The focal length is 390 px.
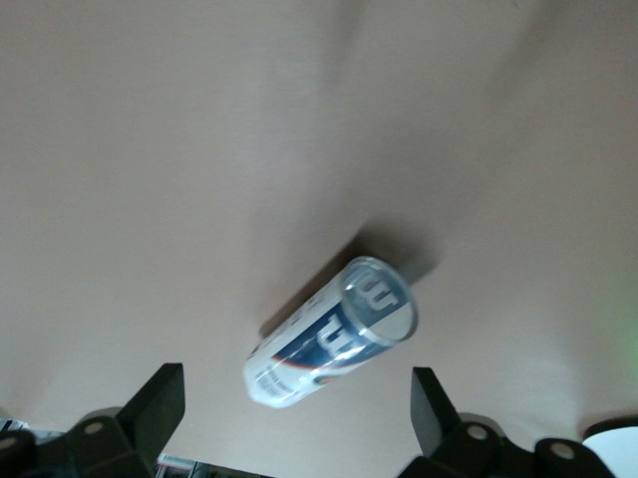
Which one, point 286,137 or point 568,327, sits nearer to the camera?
point 286,137

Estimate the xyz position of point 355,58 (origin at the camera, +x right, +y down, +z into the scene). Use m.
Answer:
(0.018, -0.102, 0.212)

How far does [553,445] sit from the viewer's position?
97 mm

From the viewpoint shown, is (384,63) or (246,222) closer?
(384,63)

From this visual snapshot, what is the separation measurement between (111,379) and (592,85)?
0.69m

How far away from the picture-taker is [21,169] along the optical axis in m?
0.30

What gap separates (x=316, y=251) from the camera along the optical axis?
0.33 metres

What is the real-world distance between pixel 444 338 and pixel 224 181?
0.881 ft

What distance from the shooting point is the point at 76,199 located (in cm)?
32.1

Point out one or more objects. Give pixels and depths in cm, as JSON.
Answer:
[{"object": "blue-and-white ball can", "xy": [329, 334], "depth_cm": 29.4}]

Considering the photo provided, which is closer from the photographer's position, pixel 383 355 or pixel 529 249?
pixel 529 249

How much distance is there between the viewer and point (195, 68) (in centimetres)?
22.8

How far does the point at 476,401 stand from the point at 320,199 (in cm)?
36.7

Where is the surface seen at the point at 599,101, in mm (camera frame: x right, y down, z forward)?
(153, -79, 211)

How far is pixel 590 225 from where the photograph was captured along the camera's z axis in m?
0.27

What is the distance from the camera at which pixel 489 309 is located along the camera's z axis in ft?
1.16

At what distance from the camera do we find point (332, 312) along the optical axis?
287 millimetres

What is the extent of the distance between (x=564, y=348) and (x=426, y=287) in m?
0.17
